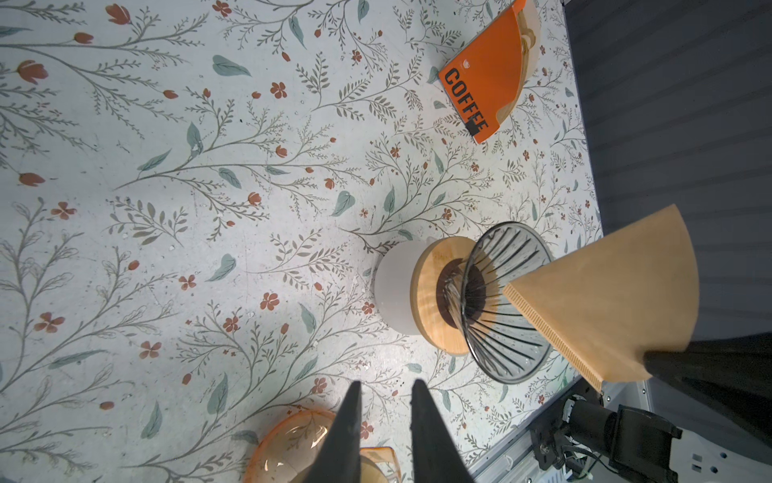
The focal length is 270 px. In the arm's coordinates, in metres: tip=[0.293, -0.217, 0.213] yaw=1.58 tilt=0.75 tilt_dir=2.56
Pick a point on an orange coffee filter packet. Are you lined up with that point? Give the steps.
Orange coffee filter packet: at (485, 83)
Going straight down, the gripper lands at: (290, 322)
Error right in the image ≈ 0.217 m
Error up in the image ≈ 0.272 m
Image right, in the arm's axes = (cos(yaw), sin(yaw)) = (cos(1.58), sin(1.58)) = (-0.009, 1.000)
Image up, in the arm's axes = (-sin(yaw), cos(yaw)) = (-1.000, -0.009)
Move = error right × image right + error up × image up = 0.217 × (-0.009, 1.000) + 0.272 × (-1.000, -0.009) = (-0.274, 0.215) m
New position = tip + move = (0.293, -0.217) + (-0.274, 0.215) = (0.019, -0.002) m
Length of the move = √((-0.274)² + 0.215²) = 0.348 m
Lined up (within 0.02 m)? 0.348 ≥ 0.02, so no
